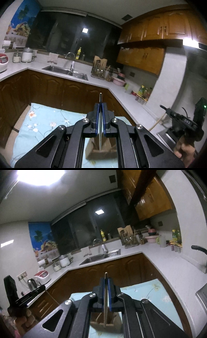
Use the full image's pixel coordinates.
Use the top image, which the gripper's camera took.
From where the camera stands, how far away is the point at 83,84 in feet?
4.025

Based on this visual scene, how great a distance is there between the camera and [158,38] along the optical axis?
0.652 metres

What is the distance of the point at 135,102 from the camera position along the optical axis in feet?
3.347

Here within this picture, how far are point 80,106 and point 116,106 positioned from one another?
2.182 ft

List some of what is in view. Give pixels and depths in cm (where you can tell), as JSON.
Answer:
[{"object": "brown wooden utensil holder", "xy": [102, 152], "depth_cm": 22.6}, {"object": "L-shaped white counter", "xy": [116, 90]}, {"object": "dish rack", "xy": [98, 69], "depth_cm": 157.0}, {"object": "metal chopstick", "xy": [100, 98]}, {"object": "steel sink", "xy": [67, 71]}, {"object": "floral blue cloth", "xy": [38, 124], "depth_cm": 31.5}]

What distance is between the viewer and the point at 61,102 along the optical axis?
4.064ft

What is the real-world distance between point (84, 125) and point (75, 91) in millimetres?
1219

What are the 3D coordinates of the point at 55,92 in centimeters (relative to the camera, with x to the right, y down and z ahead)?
(-71.9, 11.9, 115.2)

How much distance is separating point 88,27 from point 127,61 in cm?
123.5

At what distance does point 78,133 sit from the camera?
0.200 ft

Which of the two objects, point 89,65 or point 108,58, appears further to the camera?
point 108,58

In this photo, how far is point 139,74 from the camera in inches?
56.59

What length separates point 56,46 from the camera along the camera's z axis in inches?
58.92

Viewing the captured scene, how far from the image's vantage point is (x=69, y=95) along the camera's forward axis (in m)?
1.229

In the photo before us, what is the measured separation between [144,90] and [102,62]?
0.953 m

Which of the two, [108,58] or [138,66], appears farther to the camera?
[108,58]

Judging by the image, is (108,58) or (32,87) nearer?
(32,87)

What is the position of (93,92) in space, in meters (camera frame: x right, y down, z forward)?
(-0.107, 0.132, 1.314)
